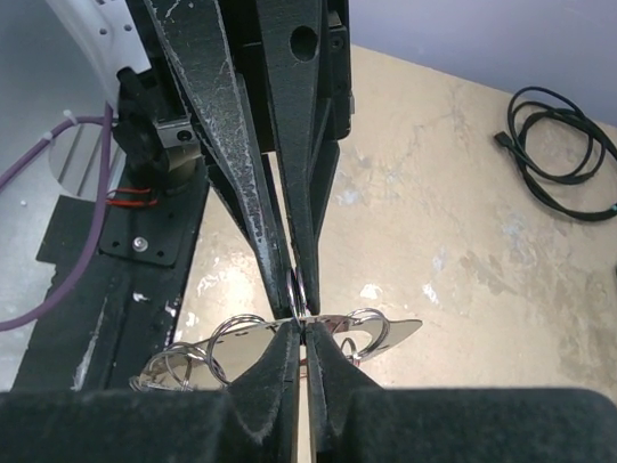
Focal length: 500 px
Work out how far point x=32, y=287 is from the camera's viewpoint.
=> It's 0.418 m away.
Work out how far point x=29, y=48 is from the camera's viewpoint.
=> About 0.508 m.
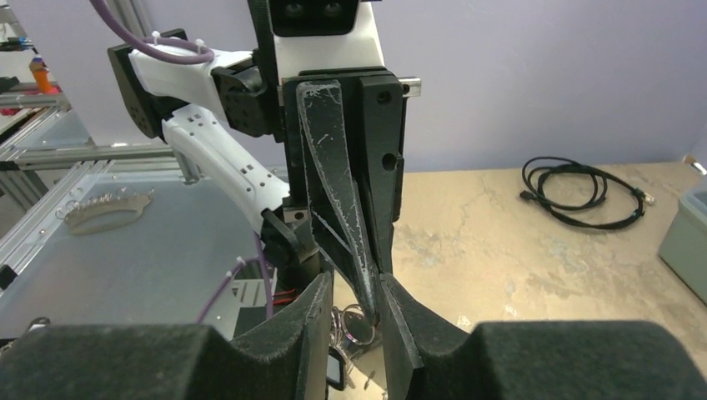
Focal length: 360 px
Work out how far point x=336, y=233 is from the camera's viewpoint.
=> It's 0.203 m away.
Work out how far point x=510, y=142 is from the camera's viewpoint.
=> About 0.722 m.
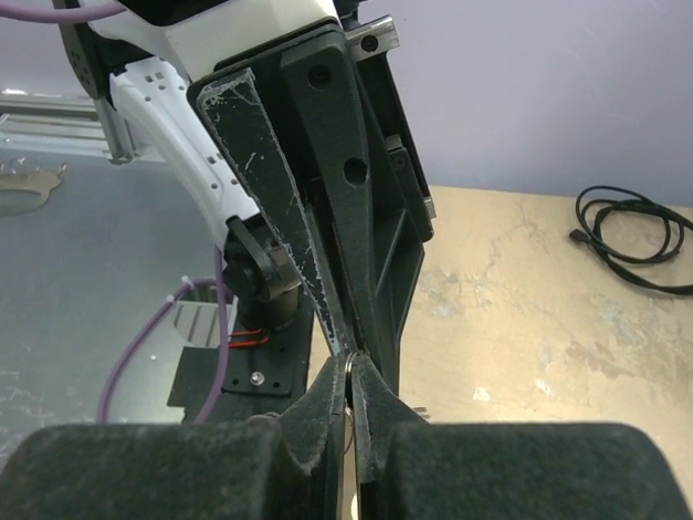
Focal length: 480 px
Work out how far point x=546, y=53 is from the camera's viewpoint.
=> It's 0.596 m away.
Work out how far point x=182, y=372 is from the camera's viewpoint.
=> About 0.480 m.
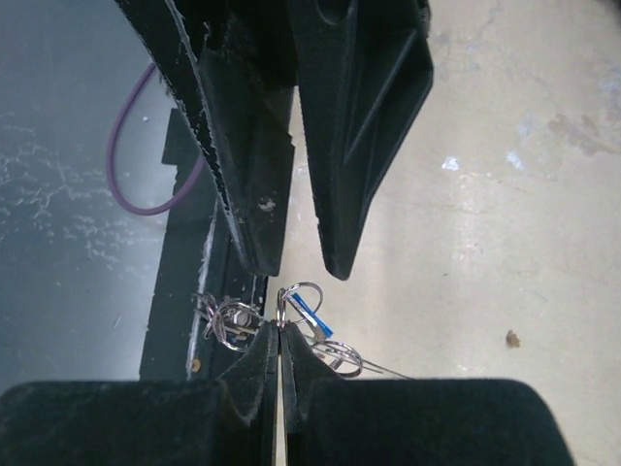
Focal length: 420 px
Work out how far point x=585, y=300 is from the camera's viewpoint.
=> It's 0.437 m away.
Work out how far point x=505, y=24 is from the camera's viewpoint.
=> About 0.505 m.
